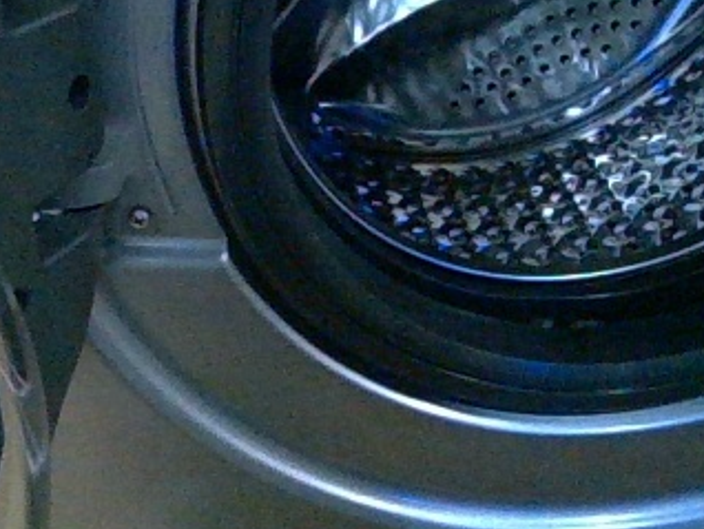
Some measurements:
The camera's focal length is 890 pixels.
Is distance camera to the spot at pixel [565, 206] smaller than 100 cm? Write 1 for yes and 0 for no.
1
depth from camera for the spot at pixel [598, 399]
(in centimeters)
47.8 cm
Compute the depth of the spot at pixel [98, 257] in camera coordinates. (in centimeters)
35.1 cm
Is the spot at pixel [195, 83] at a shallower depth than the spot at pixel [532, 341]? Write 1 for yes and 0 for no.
1
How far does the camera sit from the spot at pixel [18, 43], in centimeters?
25.2 cm
